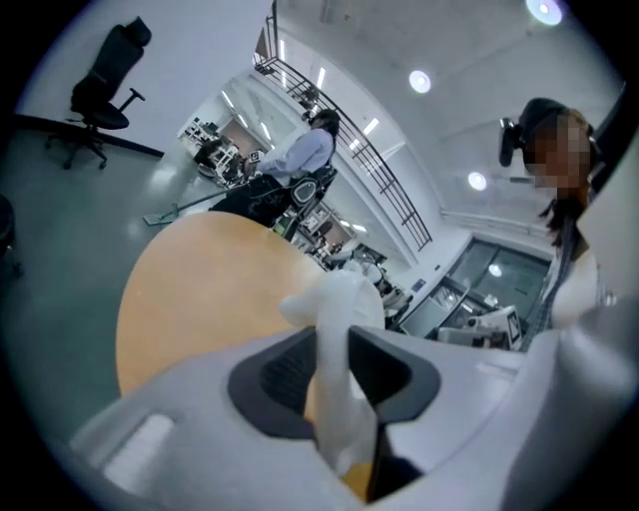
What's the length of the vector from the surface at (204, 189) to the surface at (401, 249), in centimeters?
462.2
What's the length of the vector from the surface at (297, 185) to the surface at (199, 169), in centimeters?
261.6
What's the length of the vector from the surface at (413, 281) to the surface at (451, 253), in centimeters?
133.6
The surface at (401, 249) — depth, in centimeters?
394.6
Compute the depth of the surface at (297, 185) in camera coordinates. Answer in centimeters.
84.5
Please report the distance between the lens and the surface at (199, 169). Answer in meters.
2.031
